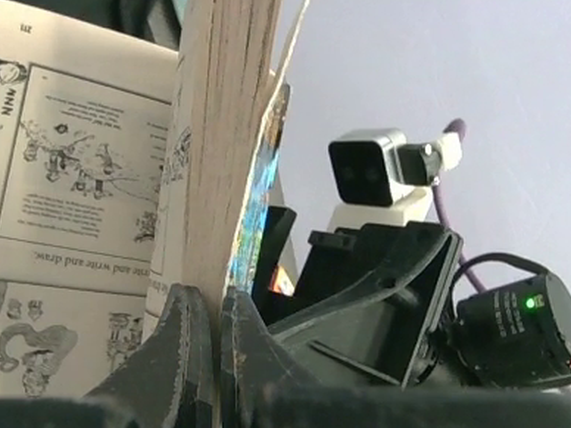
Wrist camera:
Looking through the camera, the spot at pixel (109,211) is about 18.6 centimeters away.
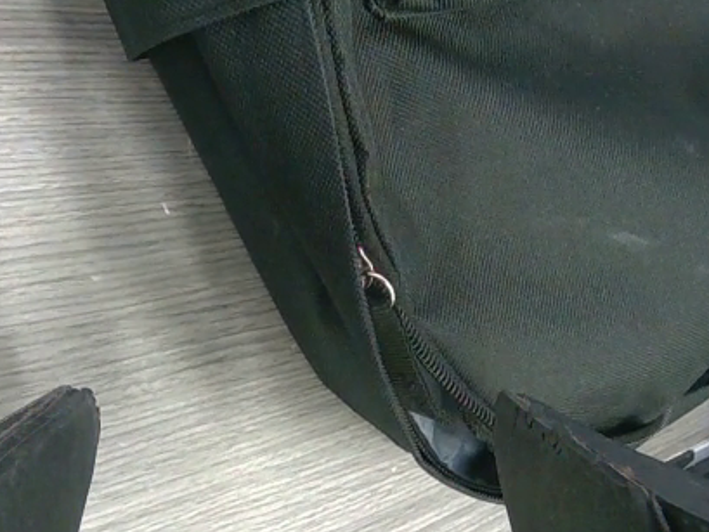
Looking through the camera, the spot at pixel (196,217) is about 22.9 centimeters away.
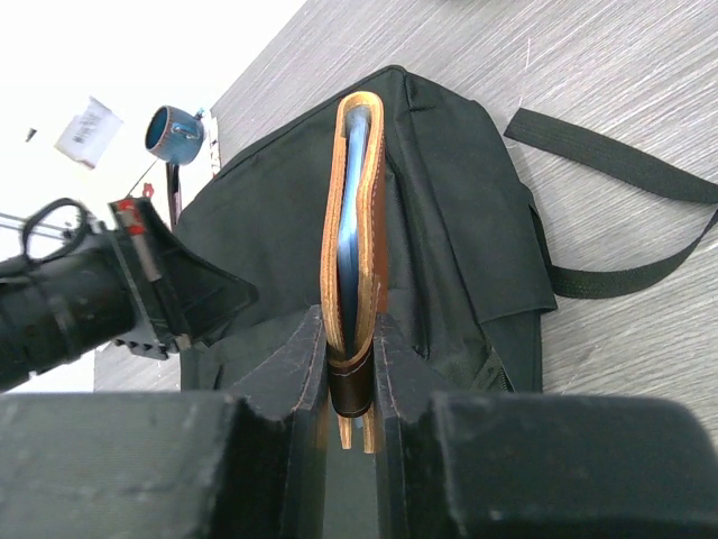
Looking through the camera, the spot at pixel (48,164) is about 77.4 centimeters away.
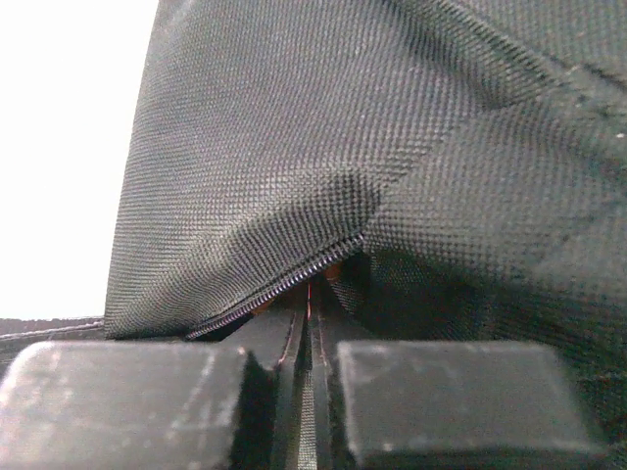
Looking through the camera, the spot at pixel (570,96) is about 6.5 centimeters away.
